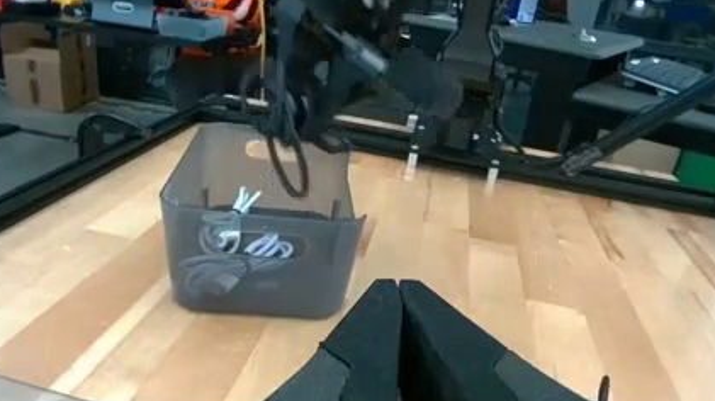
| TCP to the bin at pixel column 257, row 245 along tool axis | 24.4 cm. |
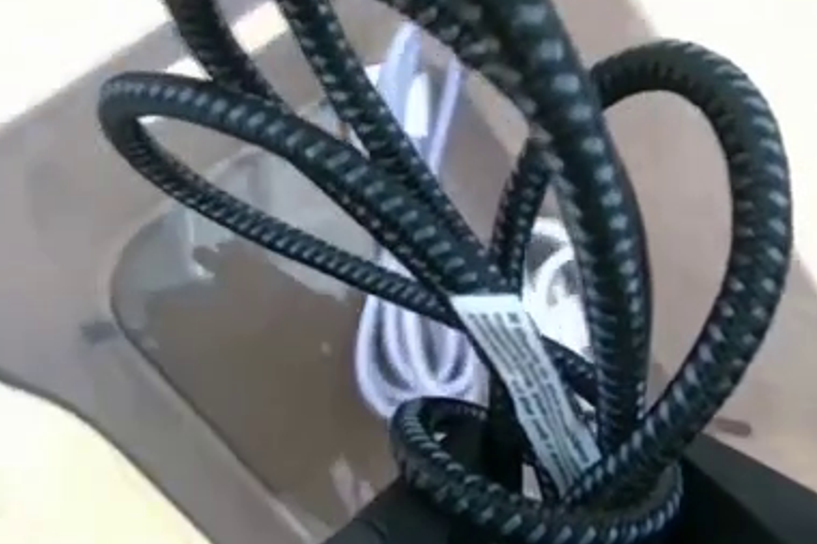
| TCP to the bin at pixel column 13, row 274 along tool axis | 7.1 cm. |
